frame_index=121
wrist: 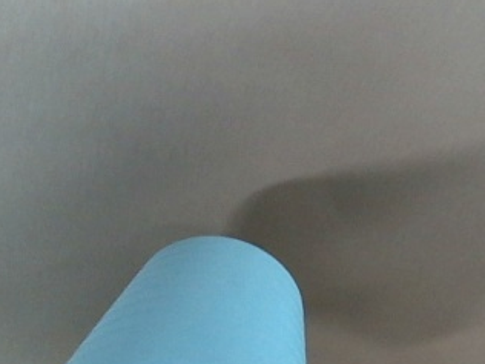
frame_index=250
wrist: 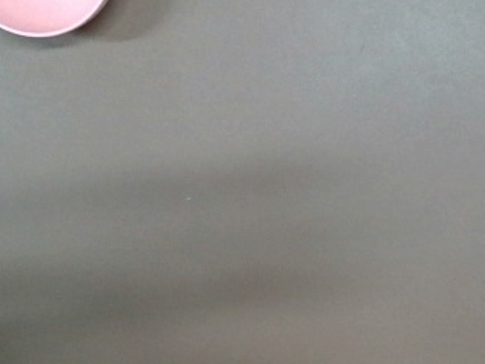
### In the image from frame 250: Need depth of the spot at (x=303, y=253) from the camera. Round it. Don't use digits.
Fifty-seven centimetres

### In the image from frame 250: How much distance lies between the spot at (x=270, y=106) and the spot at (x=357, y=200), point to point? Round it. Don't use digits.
Twelve centimetres

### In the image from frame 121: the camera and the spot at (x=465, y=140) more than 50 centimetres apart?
Nope

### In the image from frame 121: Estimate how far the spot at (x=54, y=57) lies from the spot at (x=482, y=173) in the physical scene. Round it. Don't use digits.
Fifteen centimetres

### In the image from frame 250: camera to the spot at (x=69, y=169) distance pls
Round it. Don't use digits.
Sixty centimetres

